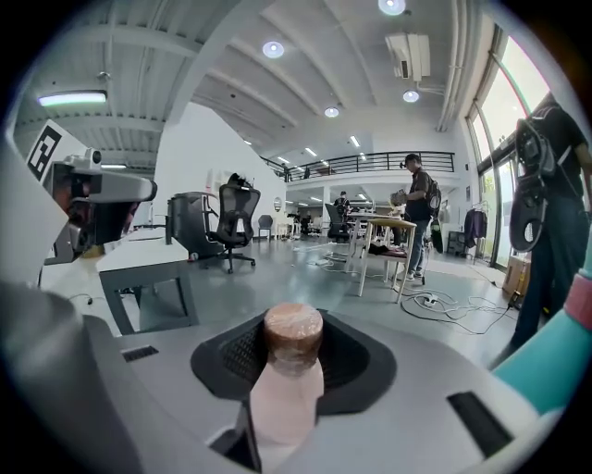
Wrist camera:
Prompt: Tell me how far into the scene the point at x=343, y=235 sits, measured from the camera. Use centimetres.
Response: The camera is 224.4 centimetres from the point at x=343, y=235.

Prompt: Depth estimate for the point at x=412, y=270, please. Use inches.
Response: 56.2 inches.

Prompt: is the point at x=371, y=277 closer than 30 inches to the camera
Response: No

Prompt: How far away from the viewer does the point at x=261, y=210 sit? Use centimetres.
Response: 425.0 centimetres.

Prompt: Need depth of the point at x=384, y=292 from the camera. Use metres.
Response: Estimated at 1.237 metres.

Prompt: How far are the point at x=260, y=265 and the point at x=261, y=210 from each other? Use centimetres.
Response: Best guess: 266.2 centimetres.

